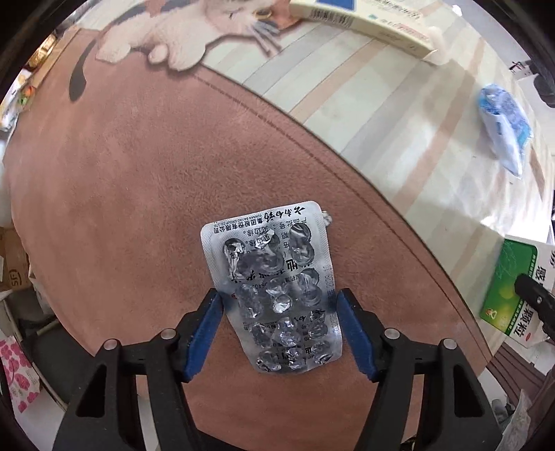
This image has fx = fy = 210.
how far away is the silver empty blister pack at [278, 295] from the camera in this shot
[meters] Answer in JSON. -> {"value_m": 0.105}
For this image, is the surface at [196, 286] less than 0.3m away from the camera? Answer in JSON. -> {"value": true}
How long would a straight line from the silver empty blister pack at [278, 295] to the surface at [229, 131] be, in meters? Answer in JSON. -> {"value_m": 0.094}
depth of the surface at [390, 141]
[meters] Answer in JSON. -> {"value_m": 0.109}
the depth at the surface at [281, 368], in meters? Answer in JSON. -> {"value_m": 0.115}
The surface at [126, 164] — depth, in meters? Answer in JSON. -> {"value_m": 0.111}
